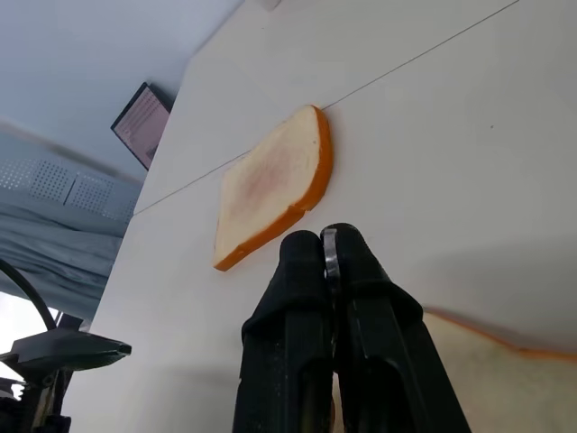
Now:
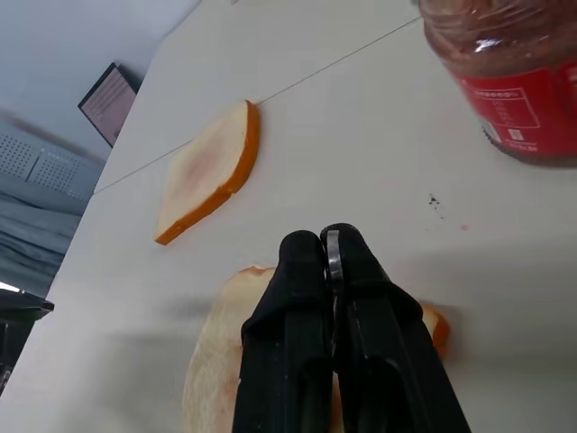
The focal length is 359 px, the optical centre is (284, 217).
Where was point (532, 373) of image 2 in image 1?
out of view
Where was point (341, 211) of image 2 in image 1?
[472, 232]
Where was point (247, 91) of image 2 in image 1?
[309, 97]
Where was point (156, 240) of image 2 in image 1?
[215, 266]
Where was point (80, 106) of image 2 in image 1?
[113, 128]
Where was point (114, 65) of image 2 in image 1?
[145, 84]
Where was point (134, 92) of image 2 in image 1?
[167, 111]
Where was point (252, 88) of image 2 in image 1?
[316, 93]
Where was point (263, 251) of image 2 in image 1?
hidden
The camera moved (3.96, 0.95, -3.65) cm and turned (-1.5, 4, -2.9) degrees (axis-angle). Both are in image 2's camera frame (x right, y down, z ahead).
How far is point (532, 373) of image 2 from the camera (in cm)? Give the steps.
In image 1: out of view, so can't triangulate
Depth ~ 11.3 cm
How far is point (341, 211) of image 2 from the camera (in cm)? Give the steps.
In image 1: (472, 232)
Lens distortion: small
With the camera's turn undone = (472, 232) rotated by (1.5, -4, 2.9) degrees = (440, 231)
Parallax in x = 440 - 341 = 99 px
Pixels from centre = 440 - 284 = 156 px
Depth = (focal length * move right - pixels from centre * move ahead) / parallax = (359 * 3.96 - 156 * (-3.65)) / 99 = (1421.64 - (-569.4)) / 99 = 1991.04 / 99 = 20.1 cm
